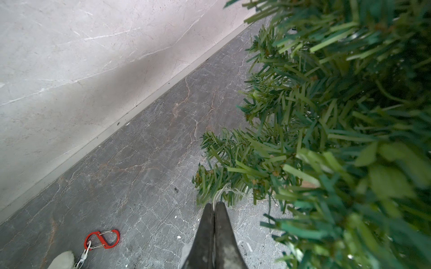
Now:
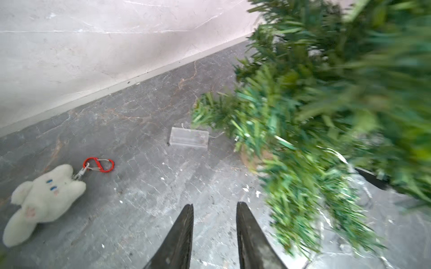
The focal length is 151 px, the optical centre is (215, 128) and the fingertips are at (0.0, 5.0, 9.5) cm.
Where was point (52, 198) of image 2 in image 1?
out of view
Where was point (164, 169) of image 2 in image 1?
[179, 224]
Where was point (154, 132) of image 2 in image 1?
[157, 179]
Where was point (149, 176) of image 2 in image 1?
[162, 238]
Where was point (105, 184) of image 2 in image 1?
[114, 263]
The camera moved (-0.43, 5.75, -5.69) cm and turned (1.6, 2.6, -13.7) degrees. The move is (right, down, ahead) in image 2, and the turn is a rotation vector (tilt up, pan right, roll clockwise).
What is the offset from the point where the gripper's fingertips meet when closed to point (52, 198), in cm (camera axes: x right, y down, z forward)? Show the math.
Match in image 1: out of view, so can't triangulate
Estimated depth ≈ 21.5 cm
Right of the camera ≈ -23.2 cm
Down from the camera ≈ 9.3 cm
Offset = (right, down, depth) − fingertips = (-23.2, 9.3, 21.5) − (0.0, 5.0, 9.5) = (-23.2, 4.3, 12.0) cm
Between the fingers? no
